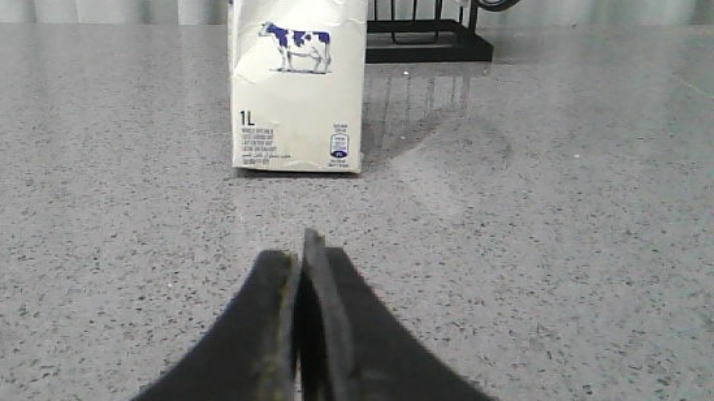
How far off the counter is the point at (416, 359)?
roughly 10.4 centimeters

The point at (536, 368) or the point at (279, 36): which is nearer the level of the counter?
the point at (536, 368)

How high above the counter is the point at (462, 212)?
roughly 0.0 centimeters

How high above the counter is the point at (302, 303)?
roughly 9.0 centimeters

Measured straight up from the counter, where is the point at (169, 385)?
roughly 10.7 centimeters

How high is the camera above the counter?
roughly 15.9 centimeters

